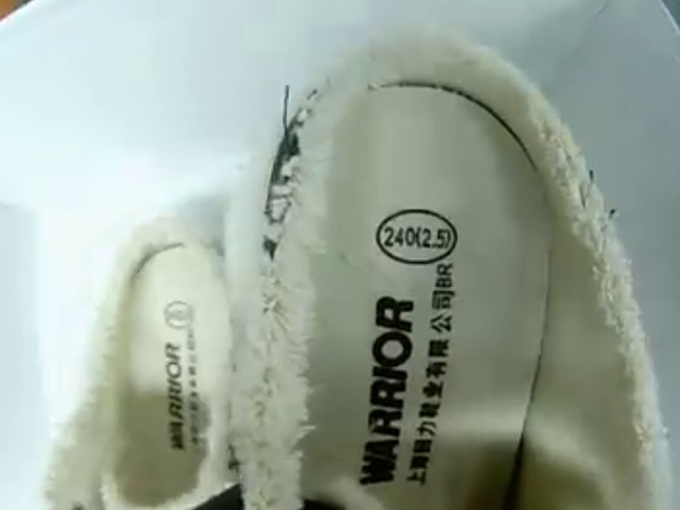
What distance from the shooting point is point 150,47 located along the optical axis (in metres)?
0.11

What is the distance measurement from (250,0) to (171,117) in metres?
0.07

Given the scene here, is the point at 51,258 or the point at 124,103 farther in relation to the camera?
the point at 51,258

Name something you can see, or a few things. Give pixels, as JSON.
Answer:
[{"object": "shoe", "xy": [477, 373]}, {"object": "insole", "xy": [411, 334]}]

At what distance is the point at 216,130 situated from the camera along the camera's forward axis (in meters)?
0.18

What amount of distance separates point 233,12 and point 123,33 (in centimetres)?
3.4

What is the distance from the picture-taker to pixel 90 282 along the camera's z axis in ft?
0.65

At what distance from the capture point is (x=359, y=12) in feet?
0.37

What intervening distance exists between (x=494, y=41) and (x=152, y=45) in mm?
115

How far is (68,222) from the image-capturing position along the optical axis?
0.20 metres

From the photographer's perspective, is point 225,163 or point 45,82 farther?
point 225,163

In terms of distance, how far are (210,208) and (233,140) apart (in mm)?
38

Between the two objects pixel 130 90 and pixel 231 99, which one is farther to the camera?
pixel 231 99

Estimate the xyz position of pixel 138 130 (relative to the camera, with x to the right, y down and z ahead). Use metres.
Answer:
(-0.085, -0.059, 0.161)

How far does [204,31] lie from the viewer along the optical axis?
0.365ft

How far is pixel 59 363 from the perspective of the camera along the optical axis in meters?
0.19

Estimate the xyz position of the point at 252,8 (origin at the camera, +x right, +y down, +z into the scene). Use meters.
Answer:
(-0.021, -0.075, 0.105)

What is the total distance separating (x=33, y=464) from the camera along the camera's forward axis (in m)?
0.16
